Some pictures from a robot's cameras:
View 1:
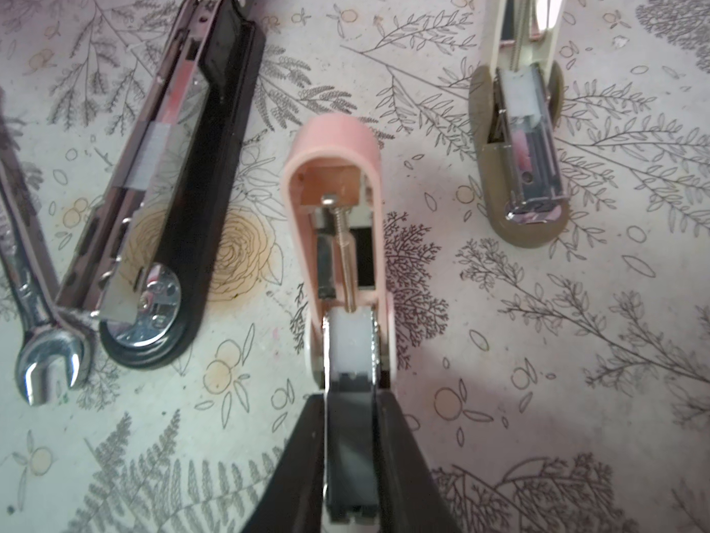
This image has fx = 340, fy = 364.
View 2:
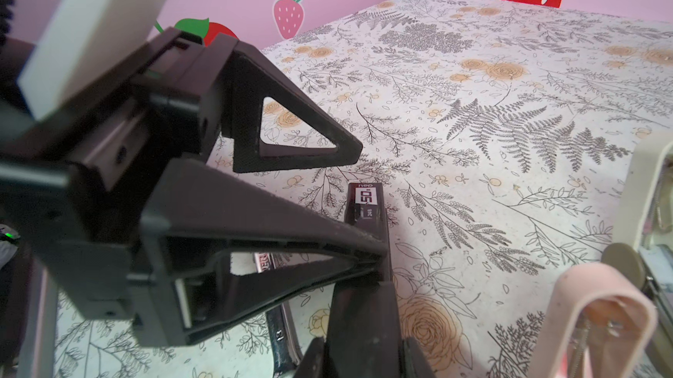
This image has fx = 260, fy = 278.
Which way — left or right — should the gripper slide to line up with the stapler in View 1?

Right

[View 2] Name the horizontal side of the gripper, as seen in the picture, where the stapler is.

Right

